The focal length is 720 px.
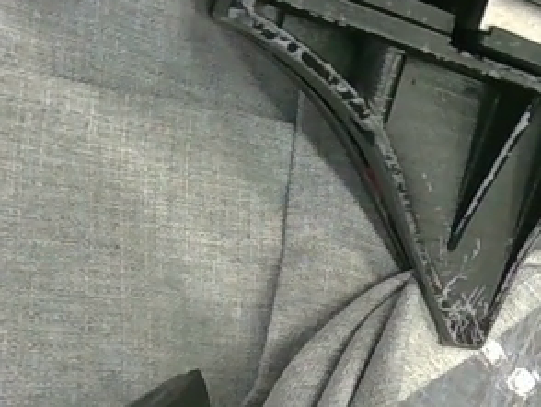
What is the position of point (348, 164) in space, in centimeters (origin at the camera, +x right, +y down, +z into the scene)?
(2.4, -1.1, 21.8)

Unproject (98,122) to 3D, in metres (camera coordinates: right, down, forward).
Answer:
(-0.044, -0.021, 0.203)

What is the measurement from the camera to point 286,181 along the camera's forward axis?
21.7 cm

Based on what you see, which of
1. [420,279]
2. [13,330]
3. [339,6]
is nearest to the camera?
[339,6]

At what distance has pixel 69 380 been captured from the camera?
185 mm

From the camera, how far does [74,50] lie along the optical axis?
0.207m

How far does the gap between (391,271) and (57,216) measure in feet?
0.305

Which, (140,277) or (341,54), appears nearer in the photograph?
(341,54)

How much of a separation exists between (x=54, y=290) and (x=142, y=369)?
0.097 ft

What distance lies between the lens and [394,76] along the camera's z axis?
0.559 feet

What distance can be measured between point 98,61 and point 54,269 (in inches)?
2.28

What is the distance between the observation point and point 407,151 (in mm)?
183

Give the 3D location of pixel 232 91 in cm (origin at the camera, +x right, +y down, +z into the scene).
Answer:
(-1.0, -3.2, 22.0)

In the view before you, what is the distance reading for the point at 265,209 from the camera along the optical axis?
0.213 metres

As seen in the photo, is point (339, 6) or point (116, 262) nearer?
point (339, 6)

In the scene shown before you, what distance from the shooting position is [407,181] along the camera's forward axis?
0.186 meters

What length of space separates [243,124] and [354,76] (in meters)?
0.055

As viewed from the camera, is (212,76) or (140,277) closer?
(140,277)

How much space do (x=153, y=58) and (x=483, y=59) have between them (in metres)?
0.094

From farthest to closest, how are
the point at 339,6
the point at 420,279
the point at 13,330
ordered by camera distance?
the point at 420,279, the point at 13,330, the point at 339,6

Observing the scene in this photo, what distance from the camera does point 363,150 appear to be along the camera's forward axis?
18.5 centimetres

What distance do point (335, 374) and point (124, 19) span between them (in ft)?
0.373

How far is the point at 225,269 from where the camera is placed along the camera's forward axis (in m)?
0.205
